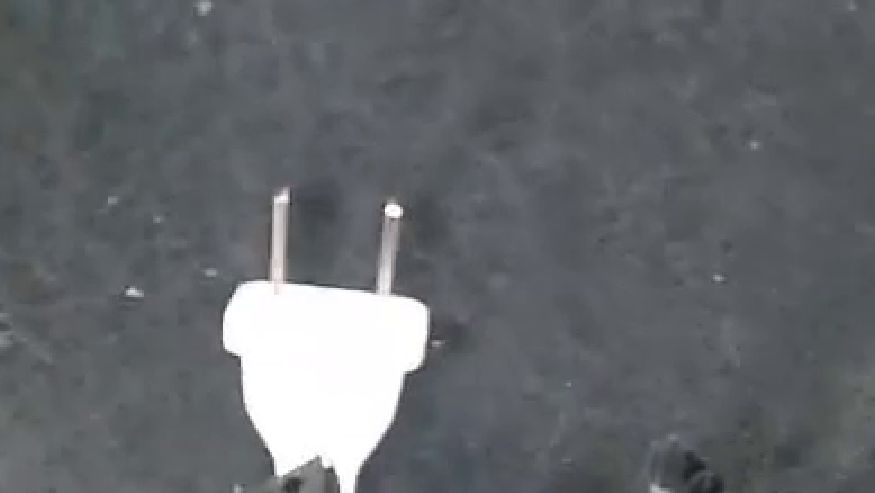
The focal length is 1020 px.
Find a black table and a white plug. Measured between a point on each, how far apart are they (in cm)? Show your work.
Black table: at (851, 100), depth ≈ 12.1 cm
White plug: at (325, 354), depth ≈ 12.9 cm
Gap in the image plane ≈ 7.0 cm
Depth gap = 12.9 - 12.1 = 0.8 cm
Total distance = sqrt(gap in the image plane^2 + depth gap^2) = sqrt(7.0^2 + 0.8^2) = 7.0 cm
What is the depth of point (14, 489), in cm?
14.1
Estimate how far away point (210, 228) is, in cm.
12.6
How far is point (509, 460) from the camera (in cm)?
14.1
